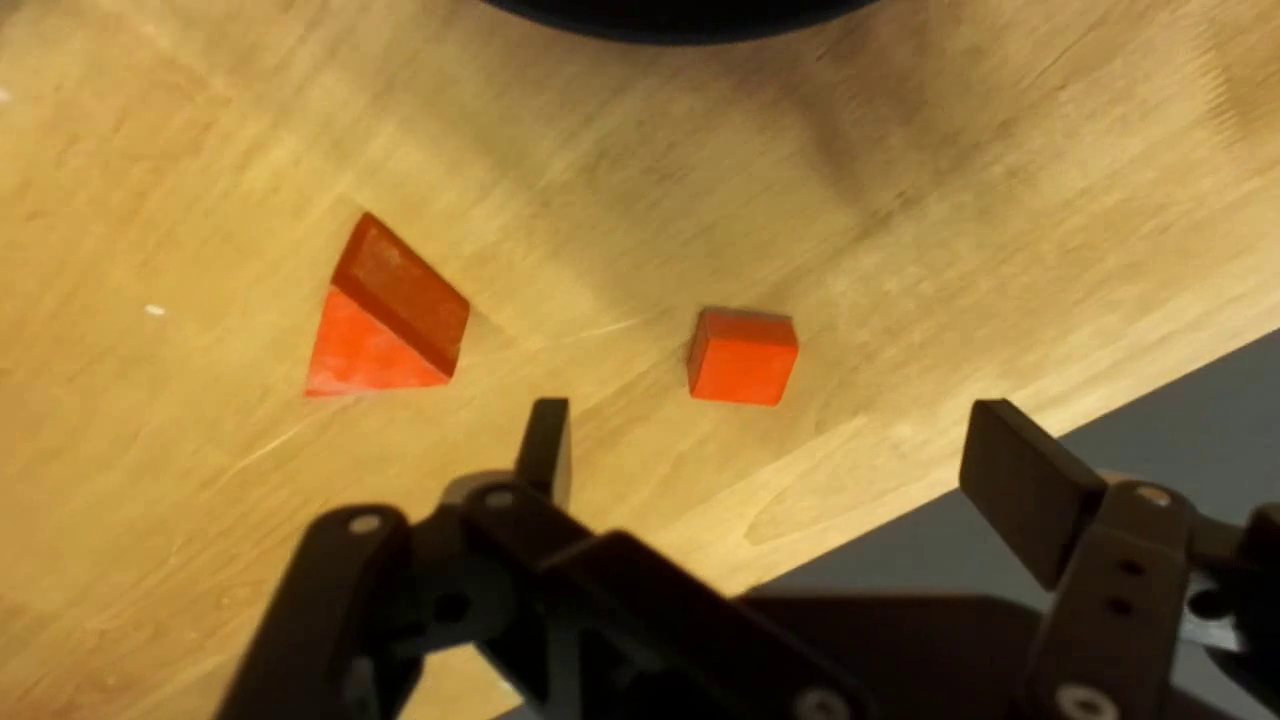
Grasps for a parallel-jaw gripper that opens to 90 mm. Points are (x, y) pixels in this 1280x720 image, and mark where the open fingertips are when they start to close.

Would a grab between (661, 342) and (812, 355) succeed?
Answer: Yes

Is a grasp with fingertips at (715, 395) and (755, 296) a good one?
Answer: Yes

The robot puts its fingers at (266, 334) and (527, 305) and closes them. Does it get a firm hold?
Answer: Yes

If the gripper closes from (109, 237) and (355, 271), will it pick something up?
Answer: No

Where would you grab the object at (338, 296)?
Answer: [[305, 267], [497, 332]]

